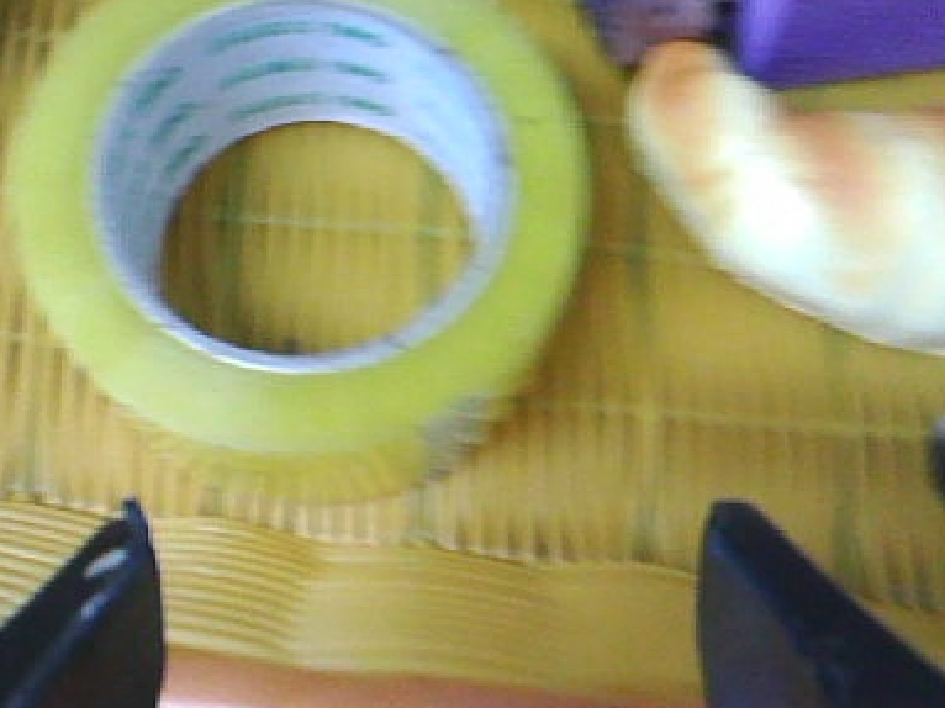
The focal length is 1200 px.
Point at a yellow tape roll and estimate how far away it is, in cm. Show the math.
Position in the image: (247, 35)
Edge pixels: (85, 18), (519, 380)
Size in pixels = √((519 − 85)² + (380 − 18)²) = 565 px
Actual size ≈ 11.6 cm
Distance from the camera = focal length × actual size ÷ size in pixels = 1200 × 11.6 ÷ 565 = 24.6 cm
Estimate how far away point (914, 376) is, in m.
0.269
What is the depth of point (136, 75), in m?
0.245
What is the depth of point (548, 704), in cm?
18.4
